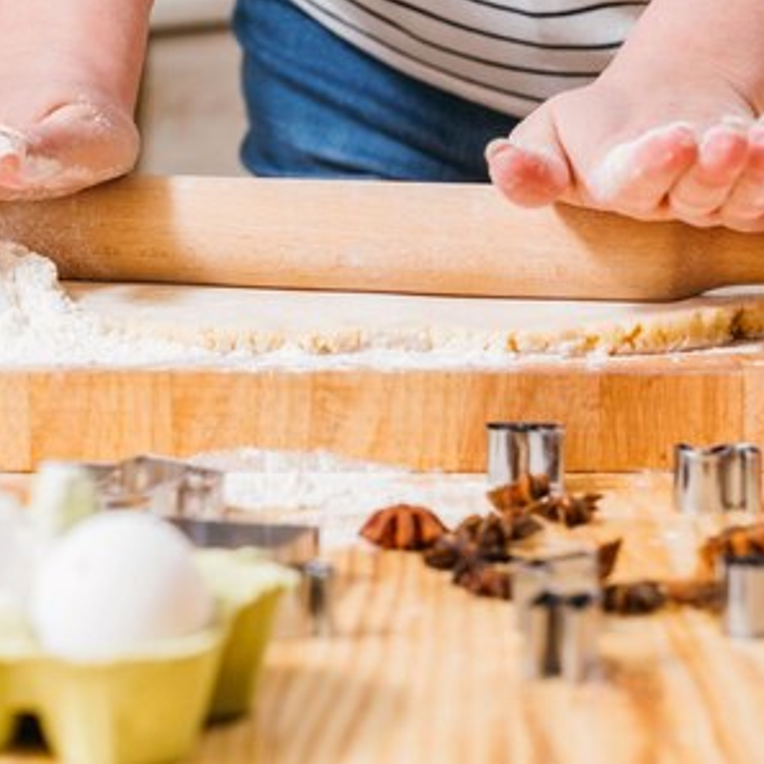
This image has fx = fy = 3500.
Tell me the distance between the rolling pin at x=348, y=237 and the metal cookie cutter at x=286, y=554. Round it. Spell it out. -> twenty-eight centimetres
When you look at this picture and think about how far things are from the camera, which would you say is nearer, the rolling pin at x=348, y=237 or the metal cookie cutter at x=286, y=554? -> the metal cookie cutter
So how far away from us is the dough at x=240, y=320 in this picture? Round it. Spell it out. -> one hundred twenty-six centimetres
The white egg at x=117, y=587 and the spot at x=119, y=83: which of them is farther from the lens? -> the spot at x=119, y=83
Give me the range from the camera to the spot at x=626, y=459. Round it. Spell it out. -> one hundred twenty-one centimetres
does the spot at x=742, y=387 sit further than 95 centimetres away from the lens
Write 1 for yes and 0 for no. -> 1
